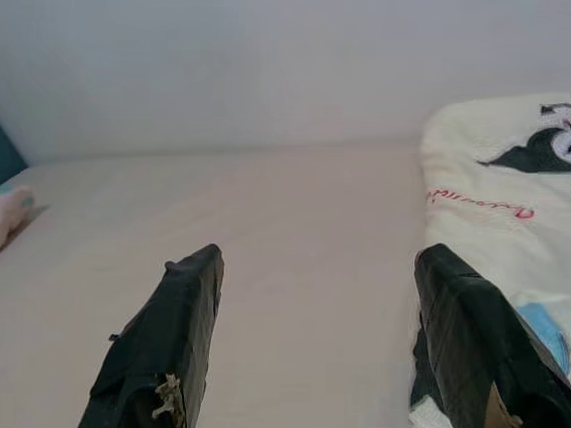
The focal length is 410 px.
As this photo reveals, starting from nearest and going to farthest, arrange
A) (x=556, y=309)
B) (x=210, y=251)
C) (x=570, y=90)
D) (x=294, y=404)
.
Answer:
(x=210, y=251), (x=556, y=309), (x=294, y=404), (x=570, y=90)

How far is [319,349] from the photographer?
1.581ft

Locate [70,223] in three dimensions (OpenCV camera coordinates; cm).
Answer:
(-47.7, 2.1, 90.2)

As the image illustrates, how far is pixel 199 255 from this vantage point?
97 mm

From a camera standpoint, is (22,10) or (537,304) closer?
(537,304)

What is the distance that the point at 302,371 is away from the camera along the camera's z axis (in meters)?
0.46

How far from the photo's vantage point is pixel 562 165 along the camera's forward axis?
0.58m

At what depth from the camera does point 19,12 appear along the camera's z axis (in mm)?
959

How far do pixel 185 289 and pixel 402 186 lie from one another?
673mm

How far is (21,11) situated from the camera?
954 mm

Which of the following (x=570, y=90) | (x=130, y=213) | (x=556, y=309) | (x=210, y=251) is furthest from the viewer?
(x=130, y=213)

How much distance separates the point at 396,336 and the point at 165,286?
1.426 feet

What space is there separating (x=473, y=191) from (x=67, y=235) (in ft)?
2.57

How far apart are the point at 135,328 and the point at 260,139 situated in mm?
903

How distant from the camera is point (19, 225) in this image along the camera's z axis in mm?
959

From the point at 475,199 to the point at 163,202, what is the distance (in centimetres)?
59.9

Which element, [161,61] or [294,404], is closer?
[294,404]

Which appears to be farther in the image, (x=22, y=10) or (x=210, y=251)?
(x=22, y=10)

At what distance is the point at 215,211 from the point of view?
0.80 m

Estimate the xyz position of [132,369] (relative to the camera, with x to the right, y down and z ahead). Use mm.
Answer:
(-24, 24, 63)

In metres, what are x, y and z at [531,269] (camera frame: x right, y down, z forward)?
(0.262, 0.059, 0.443)

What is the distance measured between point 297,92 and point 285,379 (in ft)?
1.94

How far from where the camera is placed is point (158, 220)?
2.687 ft
